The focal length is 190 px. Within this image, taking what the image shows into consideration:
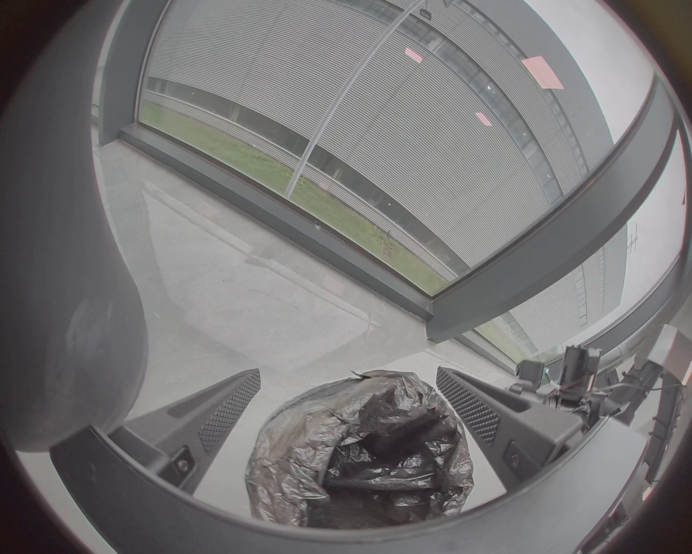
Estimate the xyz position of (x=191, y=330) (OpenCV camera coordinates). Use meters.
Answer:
(-0.274, 0.093, 0.265)

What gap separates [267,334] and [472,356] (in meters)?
0.912

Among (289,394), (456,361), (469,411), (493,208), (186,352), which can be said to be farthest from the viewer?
(456,361)

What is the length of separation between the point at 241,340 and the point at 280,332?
0.261ft

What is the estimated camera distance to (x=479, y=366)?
759 mm

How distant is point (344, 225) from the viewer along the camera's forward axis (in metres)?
0.544

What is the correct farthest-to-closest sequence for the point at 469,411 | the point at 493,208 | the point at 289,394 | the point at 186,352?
the point at 493,208
the point at 289,394
the point at 186,352
the point at 469,411

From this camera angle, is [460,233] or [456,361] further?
[456,361]

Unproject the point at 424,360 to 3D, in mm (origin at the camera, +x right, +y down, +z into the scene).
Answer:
(261, 271, 564)

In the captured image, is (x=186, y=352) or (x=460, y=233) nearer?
(x=186, y=352)

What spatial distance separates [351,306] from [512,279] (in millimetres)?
444

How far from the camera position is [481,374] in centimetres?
73.7

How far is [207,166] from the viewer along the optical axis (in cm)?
40.7

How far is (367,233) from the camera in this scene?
0.551 metres

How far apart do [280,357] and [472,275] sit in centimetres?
59.0

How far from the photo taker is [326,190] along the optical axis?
0.481 m

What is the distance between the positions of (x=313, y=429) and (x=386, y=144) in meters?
0.508

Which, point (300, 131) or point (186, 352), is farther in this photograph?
point (300, 131)

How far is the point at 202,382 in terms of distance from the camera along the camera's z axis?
0.236 metres

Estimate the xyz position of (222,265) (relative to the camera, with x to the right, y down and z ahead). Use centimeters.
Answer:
(-26.9, -2.9, 35.9)

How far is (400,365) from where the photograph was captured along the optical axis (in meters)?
0.496

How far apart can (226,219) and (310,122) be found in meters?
0.318

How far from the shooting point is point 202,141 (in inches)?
15.46
